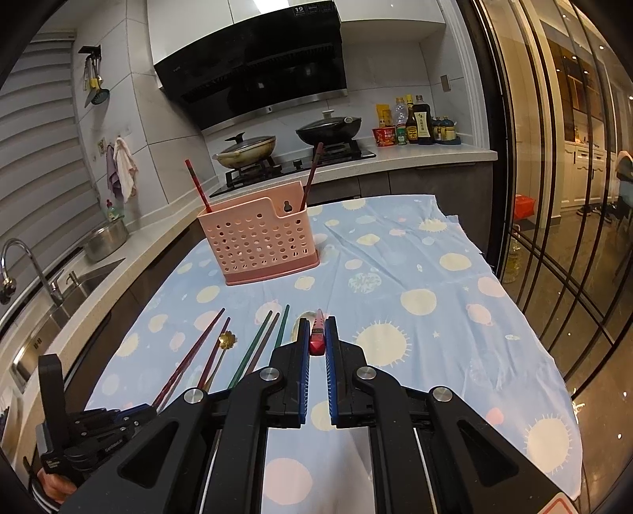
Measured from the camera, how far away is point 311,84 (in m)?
1.044

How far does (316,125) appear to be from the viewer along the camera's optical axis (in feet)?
3.161

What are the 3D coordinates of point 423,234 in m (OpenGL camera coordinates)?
(0.207, 0.062, -0.446)

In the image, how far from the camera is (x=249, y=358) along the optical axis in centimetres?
28.8

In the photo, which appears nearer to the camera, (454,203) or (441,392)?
(441,392)

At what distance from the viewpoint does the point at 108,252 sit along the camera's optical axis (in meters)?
0.763

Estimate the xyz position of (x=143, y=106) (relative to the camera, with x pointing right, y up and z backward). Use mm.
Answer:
(-775, 711, -705)

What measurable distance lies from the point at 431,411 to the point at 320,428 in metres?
0.175

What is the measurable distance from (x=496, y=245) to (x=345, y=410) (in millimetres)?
1304

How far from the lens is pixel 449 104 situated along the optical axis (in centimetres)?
96.9

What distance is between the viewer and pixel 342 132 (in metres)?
0.960

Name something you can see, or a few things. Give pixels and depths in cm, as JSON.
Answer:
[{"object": "pink perforated plastic caddy", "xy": [257, 241], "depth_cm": 40.5}]

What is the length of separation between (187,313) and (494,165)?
3.976 ft

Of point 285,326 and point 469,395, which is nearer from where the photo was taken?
point 469,395

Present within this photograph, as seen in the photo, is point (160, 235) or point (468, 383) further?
point (160, 235)

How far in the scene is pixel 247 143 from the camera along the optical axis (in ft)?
3.323

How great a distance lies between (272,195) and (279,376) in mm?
387

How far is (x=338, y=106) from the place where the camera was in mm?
1193
